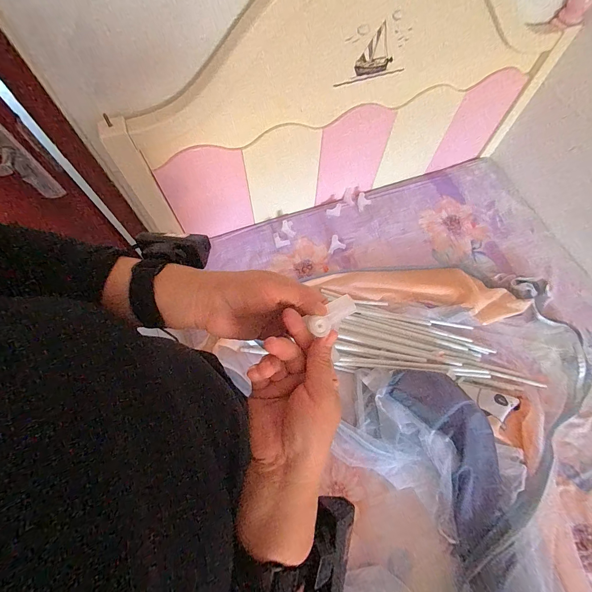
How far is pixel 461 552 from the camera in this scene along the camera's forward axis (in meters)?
0.724

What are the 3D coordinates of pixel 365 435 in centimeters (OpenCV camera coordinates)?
(18.6, 37.0, 80.9)

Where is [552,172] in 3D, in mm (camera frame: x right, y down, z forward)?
(965, -465, 1146)

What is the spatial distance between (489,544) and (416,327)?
544 millimetres

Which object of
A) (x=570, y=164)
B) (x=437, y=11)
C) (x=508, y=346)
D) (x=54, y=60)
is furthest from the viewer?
(x=570, y=164)

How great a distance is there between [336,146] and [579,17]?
2.462 ft

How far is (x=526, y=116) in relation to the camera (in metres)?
1.124

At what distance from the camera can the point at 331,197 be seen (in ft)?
3.790

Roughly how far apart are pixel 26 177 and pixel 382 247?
100.2 centimetres

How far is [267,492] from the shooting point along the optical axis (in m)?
0.238

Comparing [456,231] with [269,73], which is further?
[456,231]

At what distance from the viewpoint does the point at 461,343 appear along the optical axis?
941 mm

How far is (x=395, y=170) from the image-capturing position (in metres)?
1.169

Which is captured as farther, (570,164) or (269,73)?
(570,164)

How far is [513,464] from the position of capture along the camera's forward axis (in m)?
0.768

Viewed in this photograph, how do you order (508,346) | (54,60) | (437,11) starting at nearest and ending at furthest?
(54,60) < (437,11) < (508,346)

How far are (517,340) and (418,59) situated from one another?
864mm

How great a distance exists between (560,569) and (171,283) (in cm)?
103.3

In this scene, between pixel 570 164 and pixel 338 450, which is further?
pixel 570 164

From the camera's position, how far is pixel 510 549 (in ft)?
2.260

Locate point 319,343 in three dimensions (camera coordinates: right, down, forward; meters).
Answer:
(0.020, 0.040, 0.259)

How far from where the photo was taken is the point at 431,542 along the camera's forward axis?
0.752 m

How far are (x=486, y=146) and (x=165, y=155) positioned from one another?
1235mm
